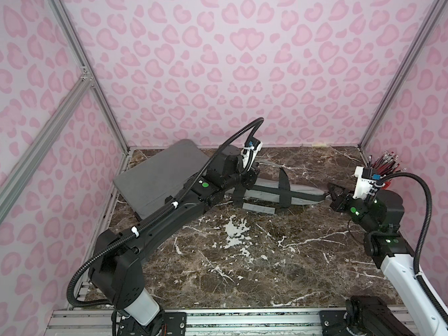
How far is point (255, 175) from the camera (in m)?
0.691
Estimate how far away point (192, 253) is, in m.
0.903
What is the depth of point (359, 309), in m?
0.656
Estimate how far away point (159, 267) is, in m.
0.870
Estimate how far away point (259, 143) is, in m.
0.687
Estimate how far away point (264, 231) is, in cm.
95.4
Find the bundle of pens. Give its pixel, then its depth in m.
(385, 161), 0.933 m
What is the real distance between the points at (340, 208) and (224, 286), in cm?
45.3
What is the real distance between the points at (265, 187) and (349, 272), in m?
0.423
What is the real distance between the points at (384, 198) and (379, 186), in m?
0.083
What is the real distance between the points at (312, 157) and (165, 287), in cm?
83.9
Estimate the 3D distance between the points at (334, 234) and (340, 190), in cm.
29.6
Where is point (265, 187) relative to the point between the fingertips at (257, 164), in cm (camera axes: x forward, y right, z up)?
0.6, 2.4, -7.6
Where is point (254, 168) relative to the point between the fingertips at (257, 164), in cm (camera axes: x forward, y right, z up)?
-9.4, -1.8, -1.3
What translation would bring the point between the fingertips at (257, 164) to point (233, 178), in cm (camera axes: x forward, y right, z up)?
-13.8, -7.9, -4.1
